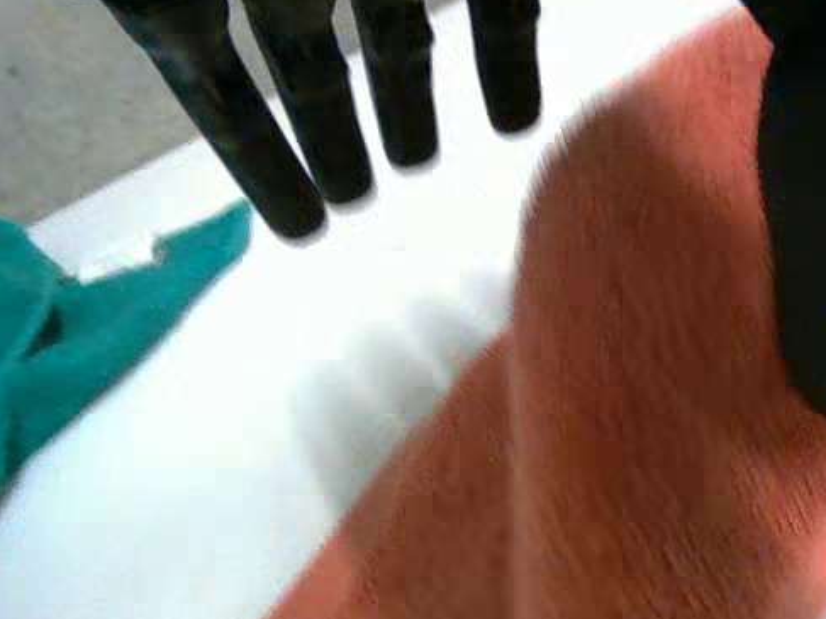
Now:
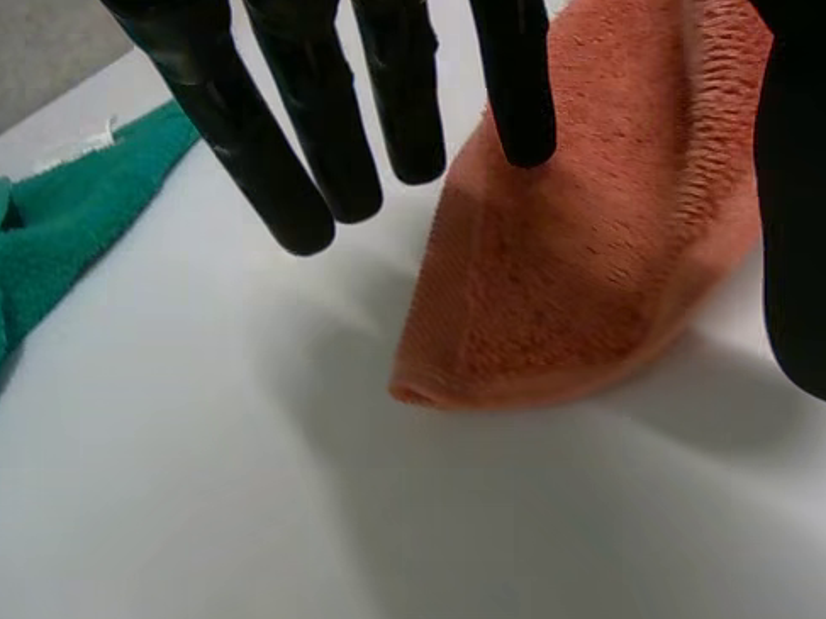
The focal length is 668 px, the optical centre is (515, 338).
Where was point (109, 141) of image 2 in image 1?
[149, 258]
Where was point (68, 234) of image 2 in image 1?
[82, 367]
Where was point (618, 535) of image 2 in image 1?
out of view
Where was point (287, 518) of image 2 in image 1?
out of view
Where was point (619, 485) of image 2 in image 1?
out of view
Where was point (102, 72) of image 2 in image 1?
[181, 150]
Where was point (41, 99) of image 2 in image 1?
[124, 170]
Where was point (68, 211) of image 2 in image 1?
[93, 335]
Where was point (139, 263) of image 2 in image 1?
[136, 409]
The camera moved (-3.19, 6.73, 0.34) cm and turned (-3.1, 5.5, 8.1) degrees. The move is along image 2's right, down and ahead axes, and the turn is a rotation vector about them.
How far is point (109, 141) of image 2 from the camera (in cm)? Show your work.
Same point in image 1: (149, 258)
Lens distortion: small
With the camera's turn undone = (149, 258) rotated by (3.1, -5.5, -8.1) degrees = (47, 276)
Parallax in y = 276 - 141 = 135 px
Pixels from centre = 276 - 338 = -62 px
Depth = (focal length * move down - pixels from centre * move ahead) / parallax = (668 * 6.73 - (-62) * 0.34) / 135 = (4495.64 - (-21.08)) / 135 = 4516.72 / 135 = 33.5 cm
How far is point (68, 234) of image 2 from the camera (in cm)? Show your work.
Same point in image 1: (82, 367)
Lens distortion: small
With the camera's turn undone = (82, 367) rotated by (3.1, -5.5, -8.1) degrees = (-7, 401)
Parallax in y = 401 - 234 = 167 px
Pixels from centre = 401 - 338 = 63 px
Depth = (focal length * move down - pixels from centre * move ahead) / parallax = (668 * 6.73 - 63 * 0.34) / 167 = (4495.64 - 21.42) / 167 = 4474.22 / 167 = 26.8 cm
